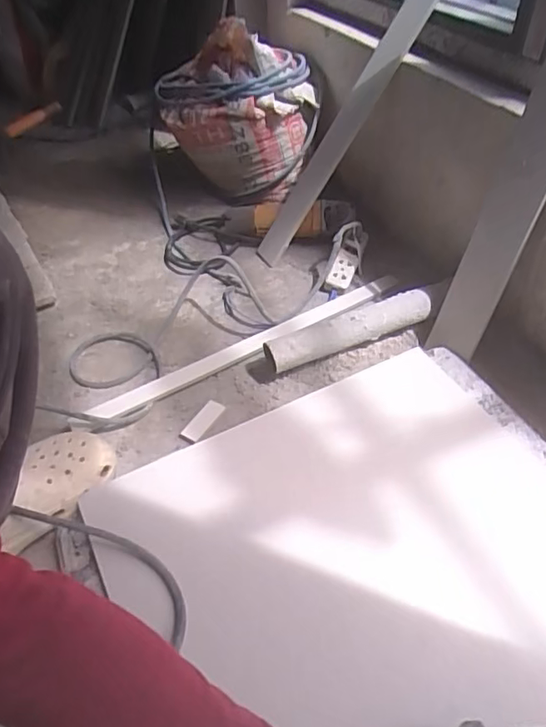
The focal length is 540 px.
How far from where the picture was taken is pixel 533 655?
520 millimetres

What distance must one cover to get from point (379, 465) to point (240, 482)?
174mm

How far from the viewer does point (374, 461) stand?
68.5 cm

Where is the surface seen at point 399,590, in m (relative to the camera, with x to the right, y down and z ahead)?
(0.134, 0.239, 0.574)

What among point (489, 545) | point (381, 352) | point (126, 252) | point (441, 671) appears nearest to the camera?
point (441, 671)

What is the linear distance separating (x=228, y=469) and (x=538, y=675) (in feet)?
1.262

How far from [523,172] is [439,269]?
0.827 feet

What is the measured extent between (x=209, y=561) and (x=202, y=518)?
0.054 meters

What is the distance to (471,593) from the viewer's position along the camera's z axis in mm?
563

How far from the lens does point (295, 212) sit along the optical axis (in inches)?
38.54

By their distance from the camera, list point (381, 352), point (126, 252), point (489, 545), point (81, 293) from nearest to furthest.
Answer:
point (489, 545) → point (381, 352) → point (81, 293) → point (126, 252)

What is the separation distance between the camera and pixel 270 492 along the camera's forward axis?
0.664 meters

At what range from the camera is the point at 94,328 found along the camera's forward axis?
891 mm

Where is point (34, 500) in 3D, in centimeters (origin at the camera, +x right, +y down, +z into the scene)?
(-26.8, 15.4, 61.2)

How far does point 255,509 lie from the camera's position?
648mm

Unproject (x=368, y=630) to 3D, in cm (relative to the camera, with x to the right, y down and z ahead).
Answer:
(9.7, 27.1, 55.2)

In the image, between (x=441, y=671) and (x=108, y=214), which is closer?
(x=441, y=671)

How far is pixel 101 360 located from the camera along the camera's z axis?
0.843m

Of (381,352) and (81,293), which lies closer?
(381,352)

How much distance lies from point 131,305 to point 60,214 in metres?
0.346

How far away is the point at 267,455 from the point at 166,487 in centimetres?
13.1

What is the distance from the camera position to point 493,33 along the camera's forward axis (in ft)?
2.465

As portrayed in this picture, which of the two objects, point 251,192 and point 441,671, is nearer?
point 441,671
